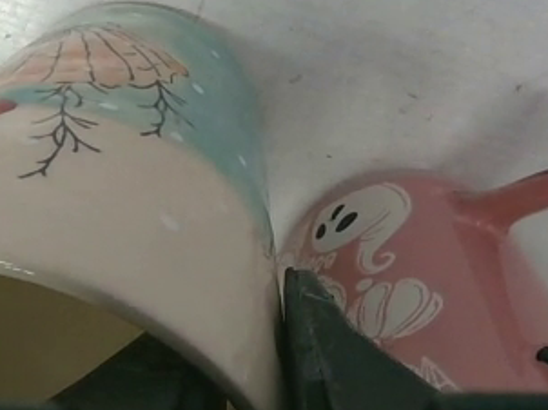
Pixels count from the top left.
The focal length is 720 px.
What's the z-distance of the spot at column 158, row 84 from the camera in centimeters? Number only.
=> 14.0
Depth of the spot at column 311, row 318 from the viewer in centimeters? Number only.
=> 10.7
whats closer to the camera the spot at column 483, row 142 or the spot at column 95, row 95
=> spot at column 95, row 95
